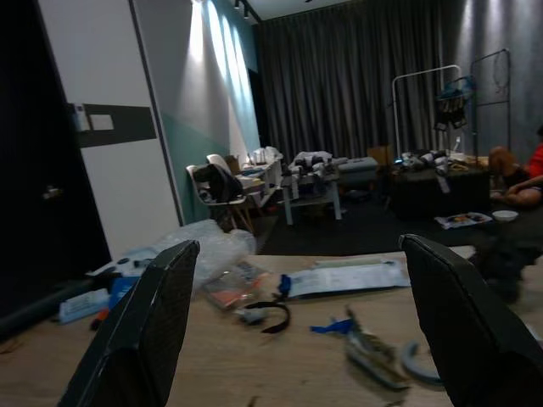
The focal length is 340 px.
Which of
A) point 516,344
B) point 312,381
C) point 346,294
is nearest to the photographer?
point 516,344

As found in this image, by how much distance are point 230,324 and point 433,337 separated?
448 millimetres

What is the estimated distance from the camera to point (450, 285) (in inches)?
3.11

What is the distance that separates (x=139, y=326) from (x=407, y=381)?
356 mm

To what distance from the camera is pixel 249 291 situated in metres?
0.581

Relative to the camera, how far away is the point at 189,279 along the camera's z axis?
100 millimetres

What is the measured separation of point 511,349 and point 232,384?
36.9 centimetres

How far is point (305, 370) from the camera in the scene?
1.262 ft

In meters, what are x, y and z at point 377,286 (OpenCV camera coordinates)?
(0.165, 0.136, 0.538)

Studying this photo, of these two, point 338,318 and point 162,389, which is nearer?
point 162,389

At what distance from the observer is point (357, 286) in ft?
1.785

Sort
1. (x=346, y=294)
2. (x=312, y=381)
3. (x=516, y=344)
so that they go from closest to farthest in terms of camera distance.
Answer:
1. (x=516, y=344)
2. (x=312, y=381)
3. (x=346, y=294)

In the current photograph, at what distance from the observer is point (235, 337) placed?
1.527 ft

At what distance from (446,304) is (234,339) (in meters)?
0.422

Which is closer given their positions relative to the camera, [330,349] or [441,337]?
[441,337]

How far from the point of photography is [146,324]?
0.069 metres

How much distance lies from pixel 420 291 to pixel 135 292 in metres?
0.074

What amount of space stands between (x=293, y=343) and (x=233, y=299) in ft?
0.501

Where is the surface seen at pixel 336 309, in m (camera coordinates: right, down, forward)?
(0.094, 0.160, 0.502)

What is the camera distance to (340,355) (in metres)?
0.402

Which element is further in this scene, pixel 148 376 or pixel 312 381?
pixel 312 381

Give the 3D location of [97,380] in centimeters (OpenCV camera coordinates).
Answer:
(-3.0, 3.1, 5.9)

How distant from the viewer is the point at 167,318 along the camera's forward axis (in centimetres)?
8.0
